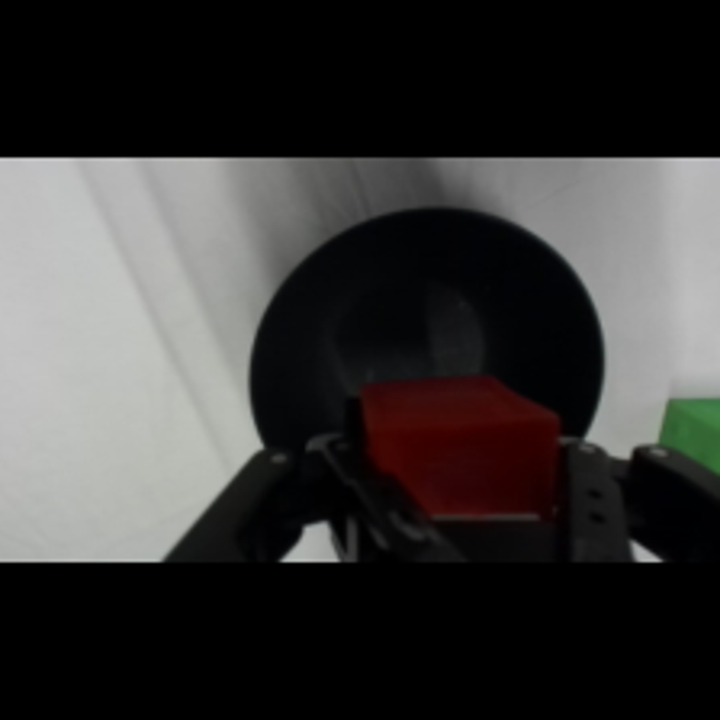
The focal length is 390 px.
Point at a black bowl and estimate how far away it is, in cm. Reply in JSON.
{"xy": [422, 294], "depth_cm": 23.5}
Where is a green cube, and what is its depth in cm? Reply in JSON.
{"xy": [692, 429], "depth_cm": 24.5}
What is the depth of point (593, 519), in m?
0.081
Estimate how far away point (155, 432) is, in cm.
27.4
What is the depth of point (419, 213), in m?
0.170
